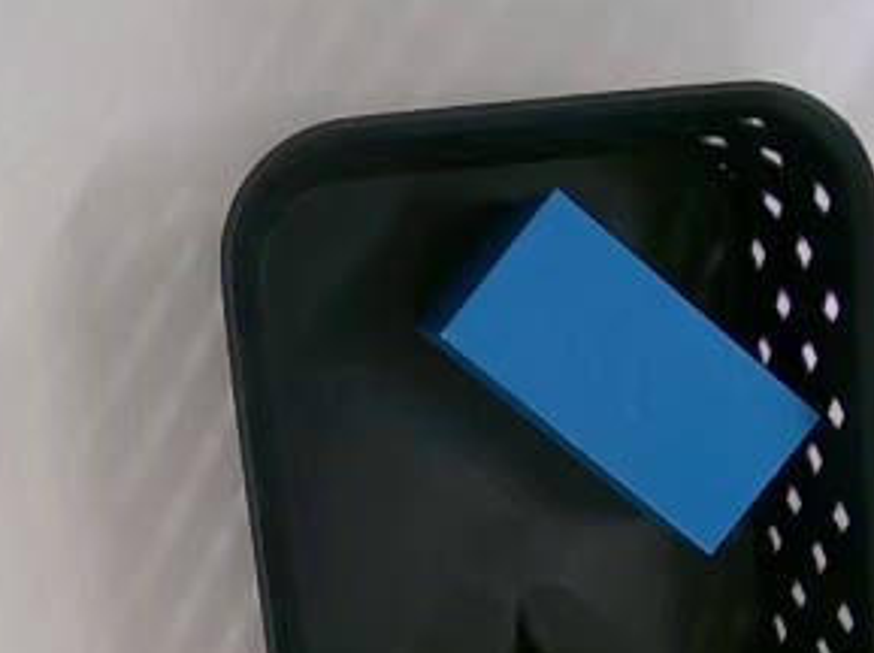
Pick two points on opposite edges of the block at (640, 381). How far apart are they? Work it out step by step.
Actual span ≈ 7.8 cm
Edge pixels: (494, 264), (766, 481)
Span in the image = √((766 − 494)² + (481 − 264)²) = 348 px
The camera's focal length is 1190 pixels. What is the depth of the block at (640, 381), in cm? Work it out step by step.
Distance = focal length × actual span ÷ span in the image = 1190 × 7.8 ÷ 348 = 26.7 cm
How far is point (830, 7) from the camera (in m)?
0.30
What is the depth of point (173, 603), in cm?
28.9
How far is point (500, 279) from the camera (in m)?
0.25
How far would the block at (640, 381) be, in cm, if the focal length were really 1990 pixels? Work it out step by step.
Distance = focal length × actual span ÷ span in the image = 1990 × 7.8 ÷ 348 = 44.6 cm
